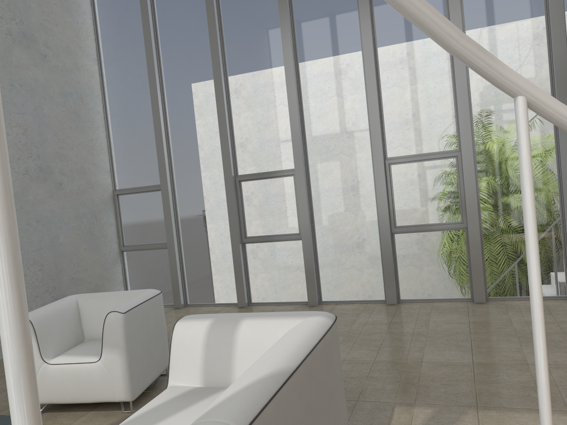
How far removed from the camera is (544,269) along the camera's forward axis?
5.02m

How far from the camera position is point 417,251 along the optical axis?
5431mm

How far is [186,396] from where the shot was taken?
2498 mm

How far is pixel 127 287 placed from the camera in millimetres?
6743

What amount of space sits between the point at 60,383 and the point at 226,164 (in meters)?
3.29

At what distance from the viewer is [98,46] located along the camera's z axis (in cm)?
660

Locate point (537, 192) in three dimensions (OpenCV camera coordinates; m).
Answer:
(2.59, -0.21, 4.99)

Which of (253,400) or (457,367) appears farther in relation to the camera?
(457,367)

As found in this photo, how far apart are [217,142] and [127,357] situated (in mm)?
3422

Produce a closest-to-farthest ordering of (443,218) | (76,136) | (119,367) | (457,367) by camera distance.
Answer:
(119,367) < (457,367) < (443,218) < (76,136)

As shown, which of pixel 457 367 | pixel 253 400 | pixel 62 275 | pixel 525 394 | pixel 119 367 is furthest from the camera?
pixel 62 275

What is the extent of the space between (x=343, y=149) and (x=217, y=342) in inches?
136

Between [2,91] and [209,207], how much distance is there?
8.48 ft

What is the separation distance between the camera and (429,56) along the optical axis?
524 cm

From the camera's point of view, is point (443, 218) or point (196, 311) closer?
point (443, 218)

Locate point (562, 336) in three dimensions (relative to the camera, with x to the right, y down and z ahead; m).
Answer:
(2.22, 0.99, 3.90)

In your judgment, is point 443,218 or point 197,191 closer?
point 443,218

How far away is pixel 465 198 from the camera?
5113mm

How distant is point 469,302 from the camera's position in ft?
17.1

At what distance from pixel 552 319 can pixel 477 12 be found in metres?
3.11

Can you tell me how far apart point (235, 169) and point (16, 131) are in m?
2.43

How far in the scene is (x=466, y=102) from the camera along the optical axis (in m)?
5.04

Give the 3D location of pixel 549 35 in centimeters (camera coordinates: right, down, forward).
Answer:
(262, -174, 483)
